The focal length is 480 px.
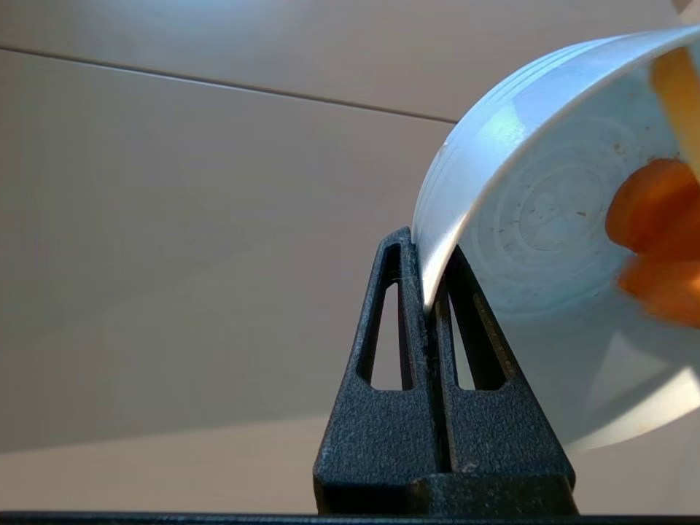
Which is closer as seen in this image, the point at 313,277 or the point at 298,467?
the point at 298,467

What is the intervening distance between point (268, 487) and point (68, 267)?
142 millimetres

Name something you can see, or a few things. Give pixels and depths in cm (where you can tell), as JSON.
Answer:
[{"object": "scraps", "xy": [698, 247]}, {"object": "dish", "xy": [537, 211], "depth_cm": 16.1}]

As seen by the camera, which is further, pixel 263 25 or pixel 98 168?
pixel 263 25

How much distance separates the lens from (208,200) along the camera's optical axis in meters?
0.275

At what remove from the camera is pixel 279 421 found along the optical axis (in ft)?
0.748

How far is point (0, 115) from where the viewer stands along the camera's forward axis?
0.868ft

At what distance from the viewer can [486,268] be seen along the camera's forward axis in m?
0.172

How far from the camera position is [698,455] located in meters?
0.286

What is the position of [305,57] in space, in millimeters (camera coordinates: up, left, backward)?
(153, 33, -357)

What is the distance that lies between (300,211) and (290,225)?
1.3 cm

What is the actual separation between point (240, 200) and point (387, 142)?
4.64 inches

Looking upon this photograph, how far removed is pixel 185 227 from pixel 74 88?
0.112m

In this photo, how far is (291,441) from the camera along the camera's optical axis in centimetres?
22.5

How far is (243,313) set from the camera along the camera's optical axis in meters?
0.249

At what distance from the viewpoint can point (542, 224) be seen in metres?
0.164

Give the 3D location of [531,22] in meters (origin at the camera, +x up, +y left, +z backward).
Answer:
(0.247, -0.187, -0.481)

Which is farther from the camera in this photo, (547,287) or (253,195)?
(253,195)
